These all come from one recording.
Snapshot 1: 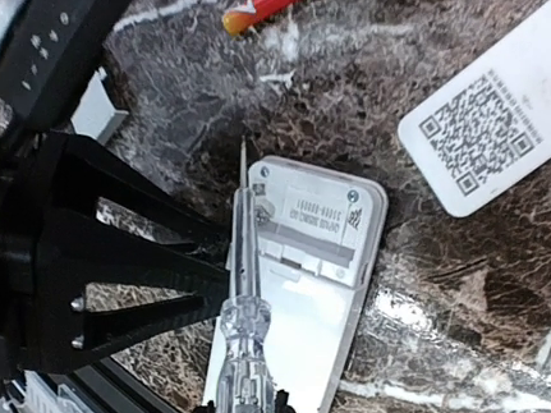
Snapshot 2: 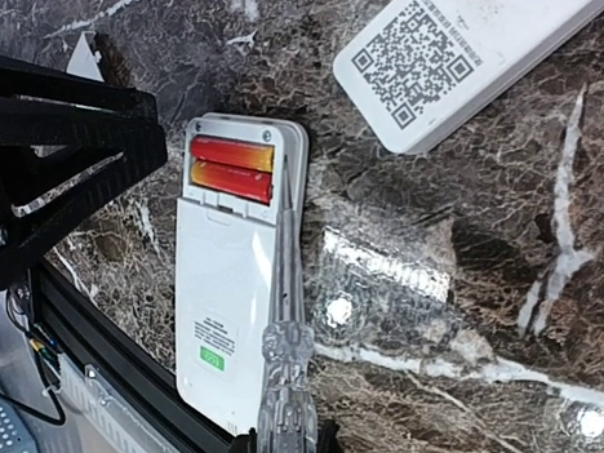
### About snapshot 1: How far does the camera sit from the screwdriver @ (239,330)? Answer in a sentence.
Its depth is about 9.5cm.

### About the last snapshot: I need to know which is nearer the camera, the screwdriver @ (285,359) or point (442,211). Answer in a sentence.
I'd say the screwdriver @ (285,359).

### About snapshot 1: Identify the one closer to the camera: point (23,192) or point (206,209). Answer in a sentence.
The nearer one is point (23,192).

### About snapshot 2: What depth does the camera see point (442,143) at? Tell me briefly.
Estimated at 12.7cm.

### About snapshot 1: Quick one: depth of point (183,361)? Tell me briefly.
Depth: 21.3cm.

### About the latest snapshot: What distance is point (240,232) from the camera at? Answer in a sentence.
It's roughly 16.1cm from the lens.

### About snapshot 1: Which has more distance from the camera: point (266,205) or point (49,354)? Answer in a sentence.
Point (266,205) is the more distant one.

